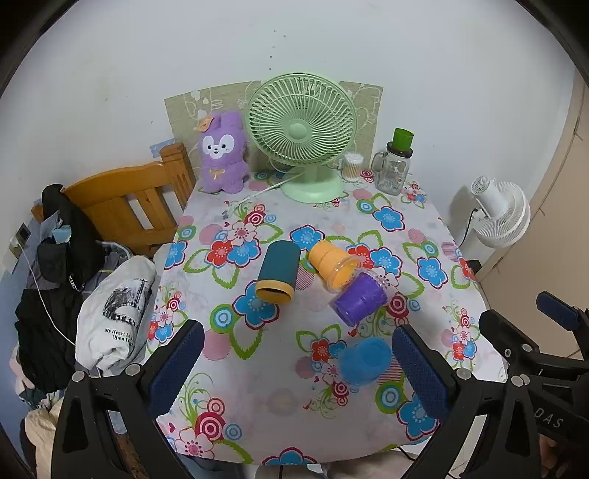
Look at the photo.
Reading the objects left to right like words in a sentence, does the green desk fan come after or before the green lid?
Answer: before
Reading across the image the way English is read, which one comes earlier, the purple plush rabbit or the green lid?
Answer: the purple plush rabbit
If a lamp at the camera lit two equally pale objects, which would get less light, the purple cup at pixel column 359, row 300 or the purple plush rabbit?
Answer: the purple plush rabbit
From the camera's view, to catch the orange cup at pixel column 332, row 265 before it topples sideways into the purple plush rabbit, put the support on its left or right side?
Answer: left
